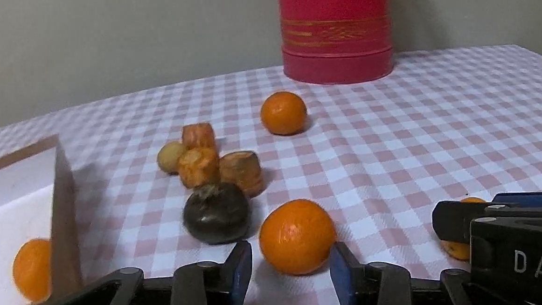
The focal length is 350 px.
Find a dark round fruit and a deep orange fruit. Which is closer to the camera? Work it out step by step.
Dark round fruit: pixel (217, 218), depth: about 19.1 cm
Deep orange fruit: pixel (296, 236), depth: about 15.1 cm
Compare the depths: 15.1 < 19.1
Closer: deep orange fruit
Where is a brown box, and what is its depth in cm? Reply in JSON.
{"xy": [58, 211], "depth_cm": 18.1}
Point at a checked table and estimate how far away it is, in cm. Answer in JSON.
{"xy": [454, 133], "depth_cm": 28.8}
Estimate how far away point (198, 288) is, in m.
0.09
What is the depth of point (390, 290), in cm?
8.7
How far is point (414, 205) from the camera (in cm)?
21.3
